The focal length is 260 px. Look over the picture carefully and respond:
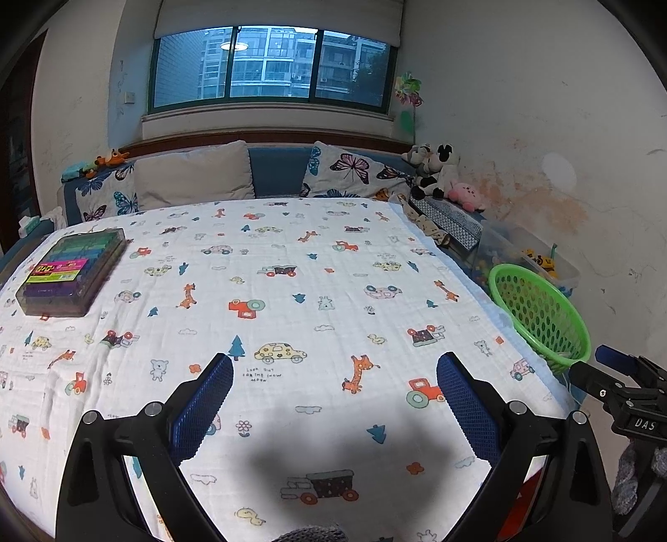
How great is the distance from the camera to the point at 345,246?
449 mm

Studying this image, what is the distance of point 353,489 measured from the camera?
0.142 meters

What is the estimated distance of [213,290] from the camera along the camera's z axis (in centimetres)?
31.3

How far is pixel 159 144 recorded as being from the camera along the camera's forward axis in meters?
1.173

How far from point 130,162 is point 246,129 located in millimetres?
828

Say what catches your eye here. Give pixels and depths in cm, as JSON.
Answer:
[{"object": "patterned counter cloth", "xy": [292, 292], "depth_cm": 33.1}]

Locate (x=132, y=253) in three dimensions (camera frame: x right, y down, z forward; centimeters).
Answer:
(-36.6, -3.8, 36.6)

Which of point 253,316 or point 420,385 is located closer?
point 420,385

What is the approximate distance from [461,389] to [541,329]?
1.889ft

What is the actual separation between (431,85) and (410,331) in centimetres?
186.3

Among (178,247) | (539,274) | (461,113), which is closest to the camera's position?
(178,247)

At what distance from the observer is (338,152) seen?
1.235m

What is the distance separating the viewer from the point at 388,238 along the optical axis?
0.506 meters

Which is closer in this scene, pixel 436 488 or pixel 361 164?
pixel 436 488

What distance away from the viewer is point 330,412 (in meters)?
0.199

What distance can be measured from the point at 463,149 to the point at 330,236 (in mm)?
1290

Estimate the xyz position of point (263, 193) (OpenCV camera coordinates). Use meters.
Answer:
(-0.362, -0.406, 1.259)

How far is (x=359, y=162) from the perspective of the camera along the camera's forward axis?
1261 millimetres
